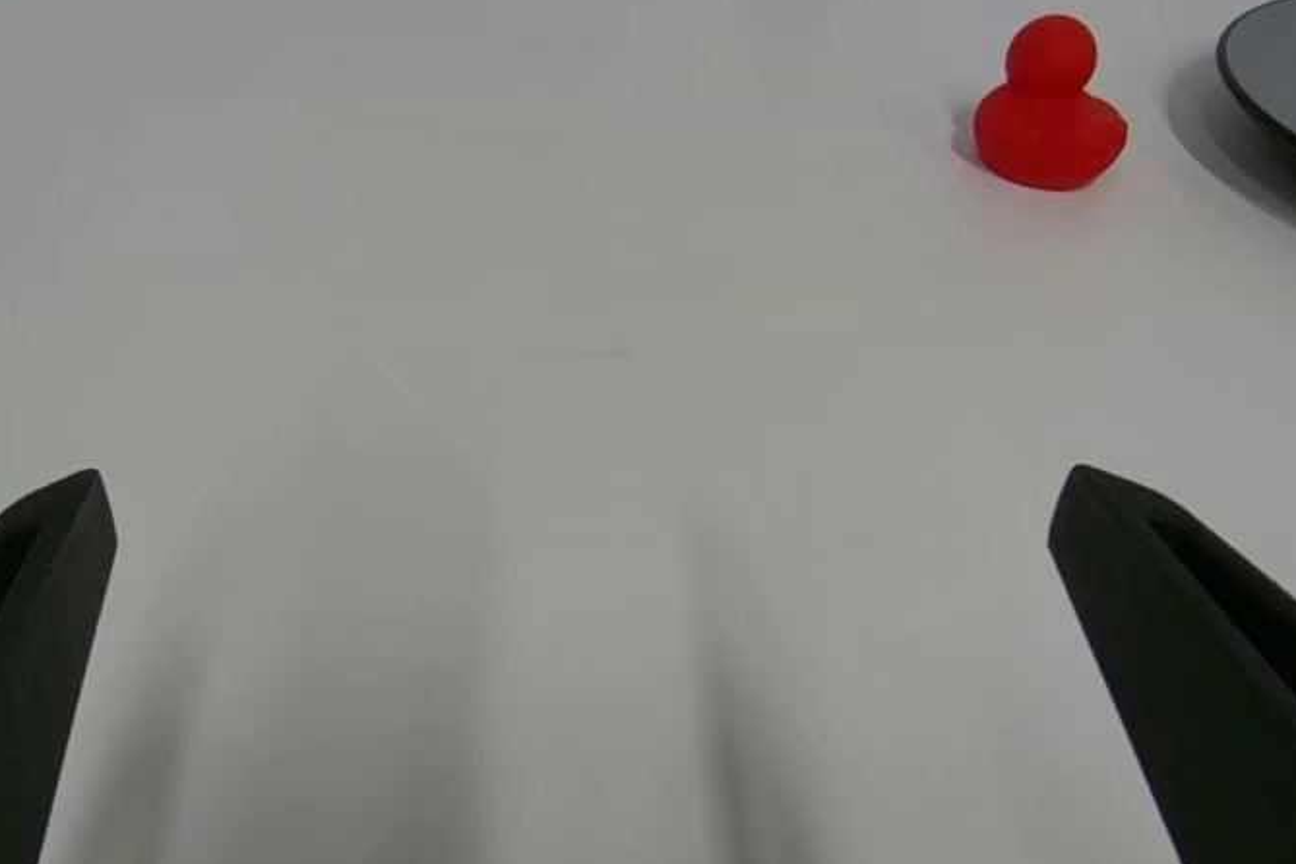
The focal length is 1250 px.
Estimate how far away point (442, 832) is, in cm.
21.4
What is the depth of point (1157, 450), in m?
0.295
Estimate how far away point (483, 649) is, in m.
0.246
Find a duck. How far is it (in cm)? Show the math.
Pixel: (1050, 105)
Opposite edges: (1004, 79), (1124, 143)
Apparent size = √((1124 − 1004)² + (143 − 79)²) = 136 px
Actual size ≈ 4.1 cm
Distance = focal length × actual size ÷ apparent size = 1250 × 4.1 ÷ 136 = 37.7 cm
